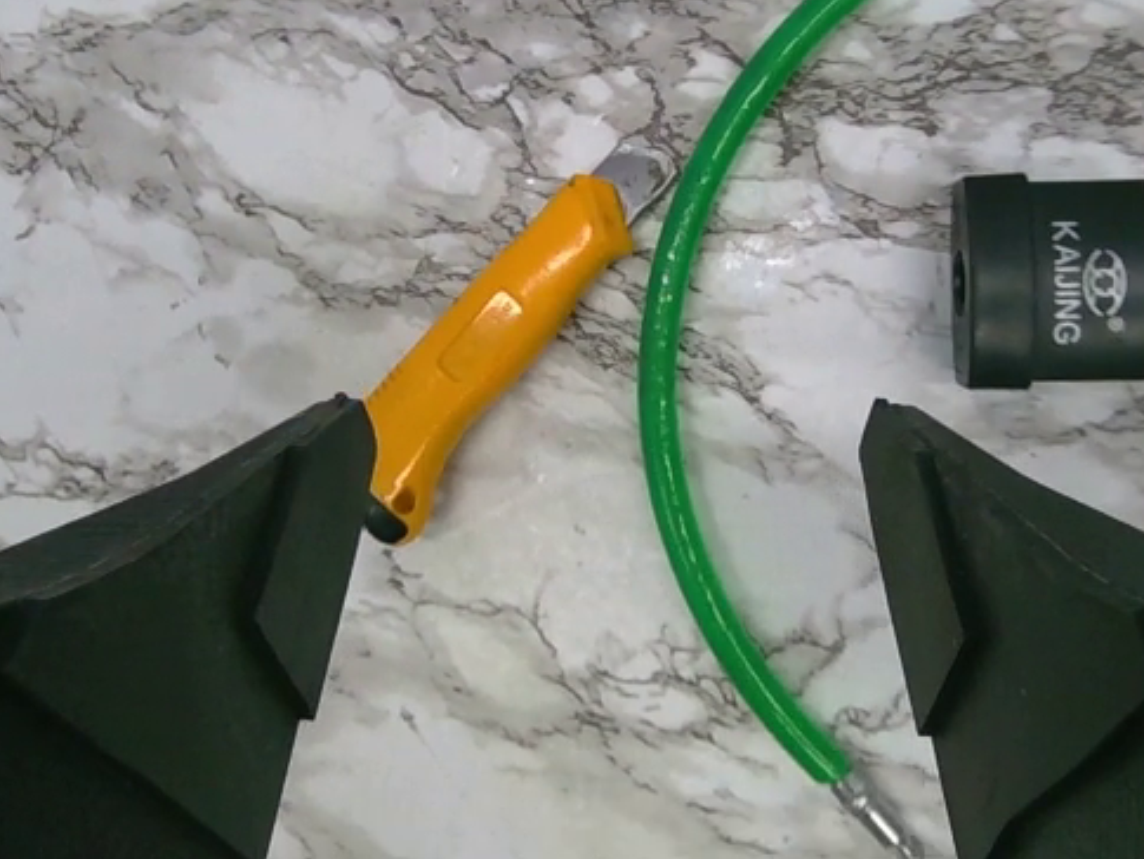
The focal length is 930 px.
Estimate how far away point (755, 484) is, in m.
0.28
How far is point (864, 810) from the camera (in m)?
0.27
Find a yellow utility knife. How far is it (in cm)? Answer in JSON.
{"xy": [517, 303], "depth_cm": 27.3}
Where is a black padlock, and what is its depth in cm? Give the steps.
Position in the image: (1053, 260)
Opposite edges: (1127, 180), (1127, 378)
Size in pixels = 378 - 180 = 198 px
Real size ~ 5.1 cm
Distance = focal length * real size / size in pixels = 930 * 5.1 / 198 = 24.0 cm
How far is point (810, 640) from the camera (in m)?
0.28
